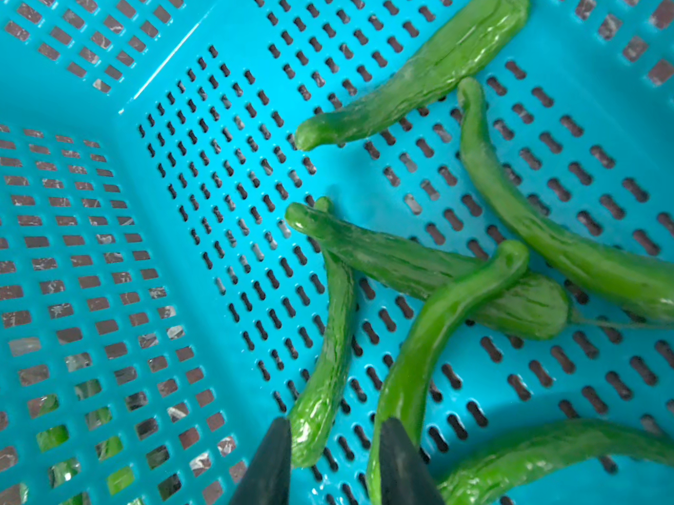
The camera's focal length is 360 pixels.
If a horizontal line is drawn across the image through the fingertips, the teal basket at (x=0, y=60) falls above it.
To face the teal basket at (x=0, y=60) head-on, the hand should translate 164 millimetres left and 81 millimetres up.
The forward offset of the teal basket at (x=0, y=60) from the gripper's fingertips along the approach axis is 127 millimetres.
